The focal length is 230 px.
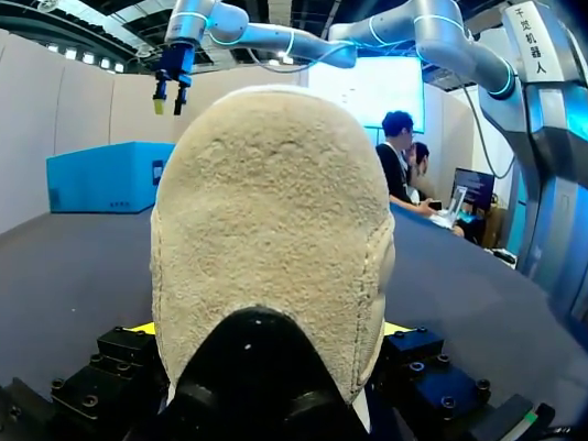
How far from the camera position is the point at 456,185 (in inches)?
86.01

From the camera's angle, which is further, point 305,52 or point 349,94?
point 349,94

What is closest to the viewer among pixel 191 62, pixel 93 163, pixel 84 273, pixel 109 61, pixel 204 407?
pixel 204 407

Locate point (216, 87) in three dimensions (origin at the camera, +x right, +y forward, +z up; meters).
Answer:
(-0.828, 2.193, 1.504)

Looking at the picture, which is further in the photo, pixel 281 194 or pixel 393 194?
pixel 393 194

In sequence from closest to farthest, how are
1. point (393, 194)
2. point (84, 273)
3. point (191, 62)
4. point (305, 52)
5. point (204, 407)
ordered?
point (204, 407) < point (84, 273) < point (191, 62) < point (305, 52) < point (393, 194)

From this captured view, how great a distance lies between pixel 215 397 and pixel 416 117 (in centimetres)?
197.1

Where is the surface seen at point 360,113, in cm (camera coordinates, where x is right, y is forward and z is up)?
(57.9, 177.6, 90.3)

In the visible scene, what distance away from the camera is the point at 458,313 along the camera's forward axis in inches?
6.16

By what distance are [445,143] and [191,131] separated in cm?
287.1

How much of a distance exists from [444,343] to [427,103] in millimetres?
2724

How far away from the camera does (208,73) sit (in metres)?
2.166

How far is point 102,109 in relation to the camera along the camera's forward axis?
64.11 inches

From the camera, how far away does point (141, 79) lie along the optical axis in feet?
6.103

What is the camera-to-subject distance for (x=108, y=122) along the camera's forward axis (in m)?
1.780

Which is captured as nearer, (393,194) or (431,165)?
(393,194)

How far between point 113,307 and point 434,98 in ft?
9.691

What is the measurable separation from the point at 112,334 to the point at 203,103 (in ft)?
9.100

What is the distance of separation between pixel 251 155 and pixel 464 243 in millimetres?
452

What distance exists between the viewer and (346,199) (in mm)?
51

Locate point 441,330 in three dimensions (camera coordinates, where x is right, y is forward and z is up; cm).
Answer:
(11.6, 13.8, -8.2)

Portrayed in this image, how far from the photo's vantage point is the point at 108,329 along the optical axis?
0.106m

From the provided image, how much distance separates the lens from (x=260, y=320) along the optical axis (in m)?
0.044
